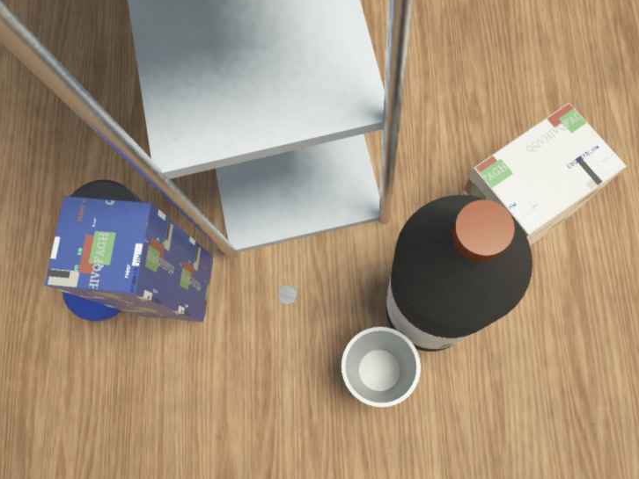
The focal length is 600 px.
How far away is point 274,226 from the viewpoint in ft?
2.082

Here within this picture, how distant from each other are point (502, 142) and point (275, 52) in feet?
1.055

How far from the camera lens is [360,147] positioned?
0.649 meters

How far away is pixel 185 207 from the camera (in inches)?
18.40

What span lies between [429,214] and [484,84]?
13.83 inches

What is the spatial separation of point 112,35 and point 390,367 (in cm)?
50.7

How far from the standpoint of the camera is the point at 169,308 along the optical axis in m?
0.527

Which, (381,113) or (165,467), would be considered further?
(165,467)

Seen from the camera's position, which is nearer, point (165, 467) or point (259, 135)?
point (259, 135)

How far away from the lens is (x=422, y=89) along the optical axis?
2.209 feet

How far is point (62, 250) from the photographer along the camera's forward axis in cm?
45.7

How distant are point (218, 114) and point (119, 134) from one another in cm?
9.2

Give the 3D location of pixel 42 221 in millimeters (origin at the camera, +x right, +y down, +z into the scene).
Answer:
(-308, -20, 672)

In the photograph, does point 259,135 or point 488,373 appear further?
point 488,373

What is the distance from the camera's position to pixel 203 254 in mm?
607

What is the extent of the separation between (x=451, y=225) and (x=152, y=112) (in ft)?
0.736

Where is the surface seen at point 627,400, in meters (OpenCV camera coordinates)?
(0.296, 0.154, 0.576)

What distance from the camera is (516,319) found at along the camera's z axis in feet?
1.978

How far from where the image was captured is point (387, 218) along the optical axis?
0.618m

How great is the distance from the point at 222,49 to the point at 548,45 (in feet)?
1.365

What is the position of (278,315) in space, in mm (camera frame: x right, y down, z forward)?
(-42, 79, 624)
